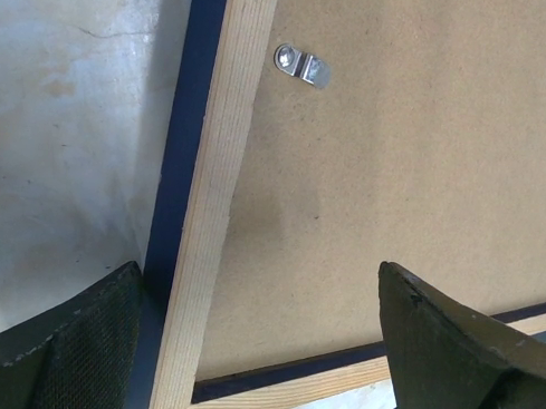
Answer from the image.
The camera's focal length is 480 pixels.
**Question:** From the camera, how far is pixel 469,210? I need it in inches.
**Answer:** 9.6 in.

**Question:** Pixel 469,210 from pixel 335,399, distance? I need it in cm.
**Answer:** 11.8 cm.

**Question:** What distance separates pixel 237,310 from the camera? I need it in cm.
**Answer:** 17.3 cm.

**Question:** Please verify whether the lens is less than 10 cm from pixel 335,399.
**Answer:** No.

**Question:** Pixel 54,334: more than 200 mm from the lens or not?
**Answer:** No.

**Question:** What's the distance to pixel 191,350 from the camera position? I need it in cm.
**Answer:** 15.3 cm.

